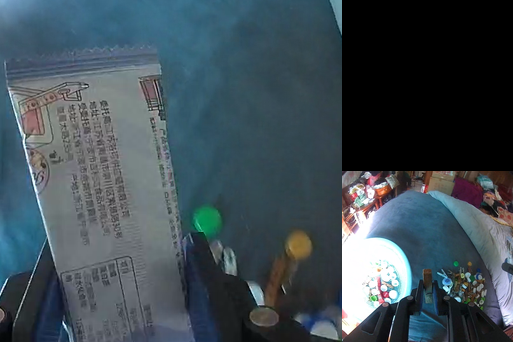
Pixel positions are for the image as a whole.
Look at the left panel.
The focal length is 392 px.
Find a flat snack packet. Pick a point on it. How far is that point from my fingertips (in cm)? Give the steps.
Where the fingertips would meet: at (130, 249), depth: about 12.9 cm
Flat snack packet: at (104, 195), depth: about 10.0 cm
Forward = object depth - fingertip depth = 10.0 - 12.9 = -2.9 cm
Right of the fingertips: about -0.7 cm
Down from the fingertips: about -2.3 cm
Total distance = sqrt(forward^2 + right^2 + down^2) = sqrt((-2.9)^2 + (-0.7)^2 + (-2.3)^2) = 3.8 cm
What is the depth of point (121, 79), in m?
0.10
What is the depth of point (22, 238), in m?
0.42
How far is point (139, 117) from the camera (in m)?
0.10
